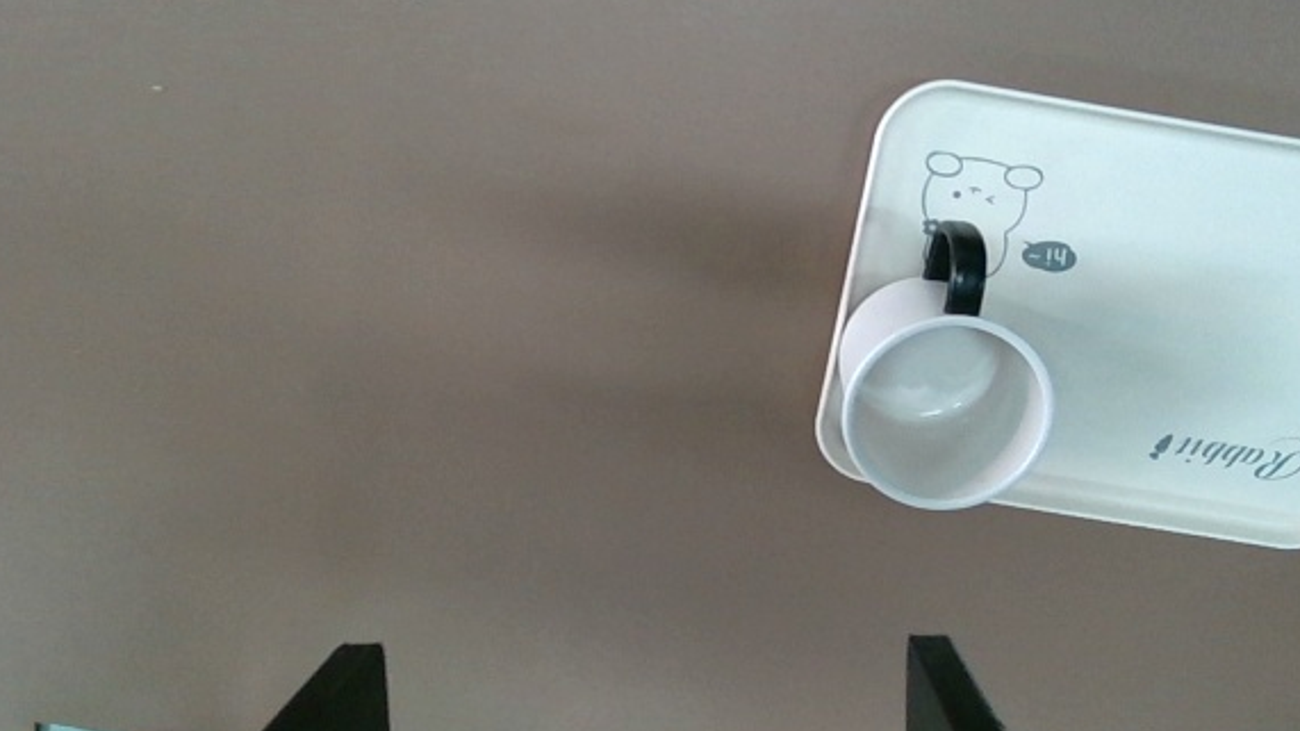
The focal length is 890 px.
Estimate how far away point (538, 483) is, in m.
0.517
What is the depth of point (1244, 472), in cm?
49.1
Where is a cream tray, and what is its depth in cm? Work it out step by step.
Pixel: (1203, 294)
Edge pixels: (1100, 518), (1168, 118)
Size in pixels = √((1168 − 1100)² + (518 − 118)²) = 406 px
Physical size ≈ 22.3 cm
Distance = focal length × physical size ÷ size in pixels = 890 × 22.3 ÷ 406 = 48.9 cm
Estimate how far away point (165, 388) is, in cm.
51.0
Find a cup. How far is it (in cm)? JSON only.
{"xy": [948, 417], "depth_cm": 48.2}
